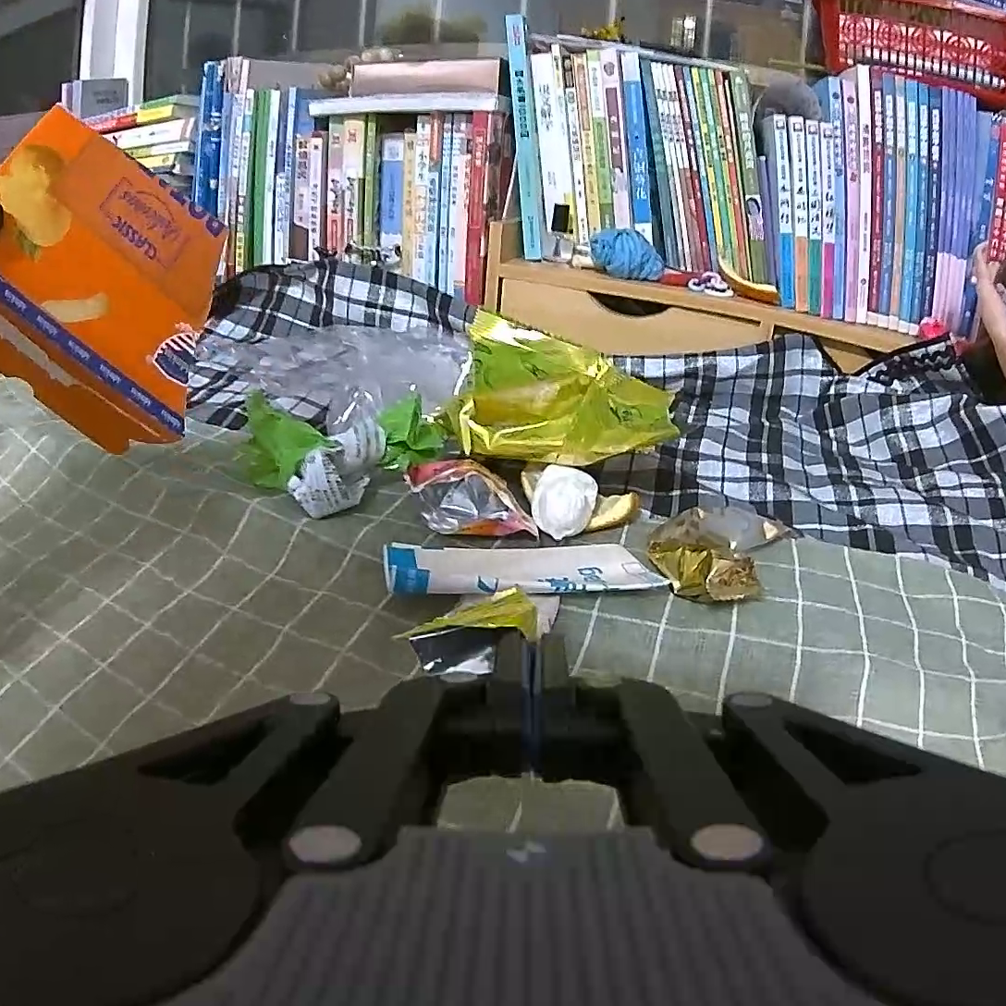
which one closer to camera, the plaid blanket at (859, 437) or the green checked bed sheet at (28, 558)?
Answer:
The green checked bed sheet sits closer.
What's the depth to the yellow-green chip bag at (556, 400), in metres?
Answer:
Depth: 0.323 m.
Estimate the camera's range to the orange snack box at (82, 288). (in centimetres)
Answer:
Around 22.6 cm.
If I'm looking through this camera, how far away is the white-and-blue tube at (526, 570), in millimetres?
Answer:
Somewhere near 305 mm.
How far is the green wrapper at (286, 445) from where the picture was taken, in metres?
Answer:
Looks like 0.349 m.
